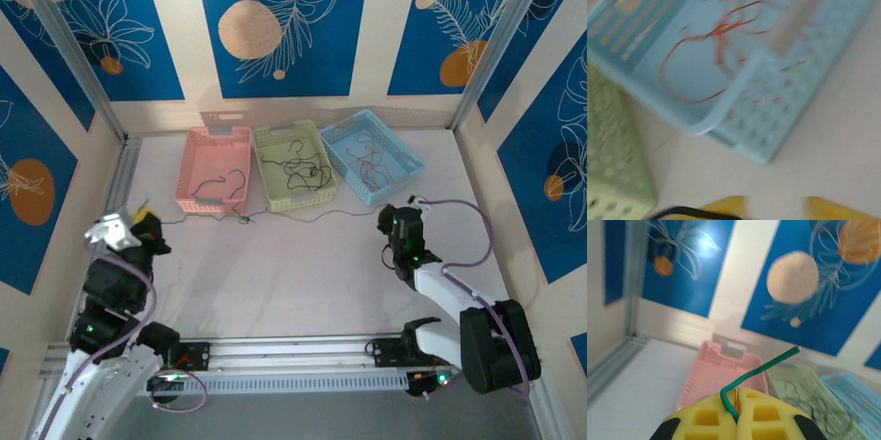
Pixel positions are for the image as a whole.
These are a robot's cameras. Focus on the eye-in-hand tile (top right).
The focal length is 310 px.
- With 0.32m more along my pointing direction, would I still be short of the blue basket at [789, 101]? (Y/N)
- N.
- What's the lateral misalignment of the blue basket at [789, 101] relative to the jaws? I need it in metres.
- 0.010m right.
